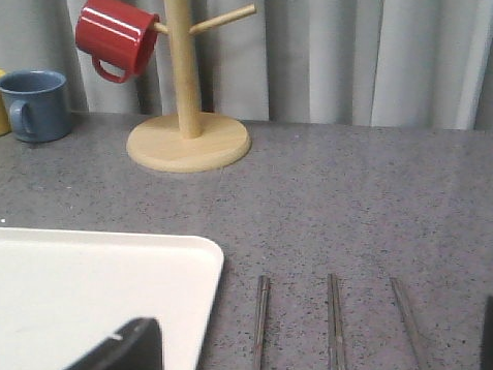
- Would lifting the tray at (x=63, y=285) straight up in the picture leave it on the right side of the image?
= no
- If the robot turns its camera a little to the right, does the tray at (x=63, y=285) move toward the middle of the view?
= no
